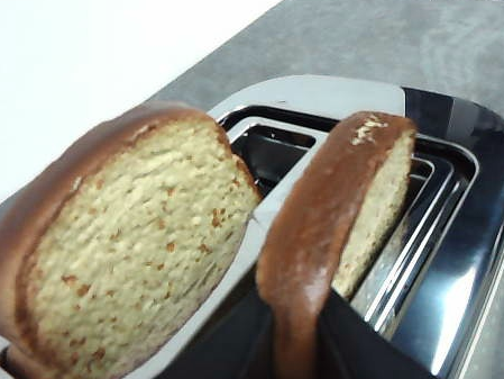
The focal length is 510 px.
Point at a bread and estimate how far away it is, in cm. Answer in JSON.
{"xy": [113, 245], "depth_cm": 16.7}
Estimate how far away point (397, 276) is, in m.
0.160
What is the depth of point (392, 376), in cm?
8.3
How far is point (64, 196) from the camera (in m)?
0.154
